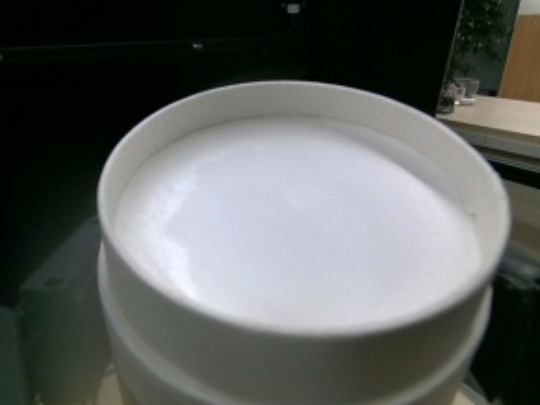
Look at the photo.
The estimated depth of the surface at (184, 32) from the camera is 112.3 centimetres.
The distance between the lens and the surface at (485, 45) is 384.9 centimetres.
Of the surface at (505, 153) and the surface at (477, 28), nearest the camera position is the surface at (505, 153).
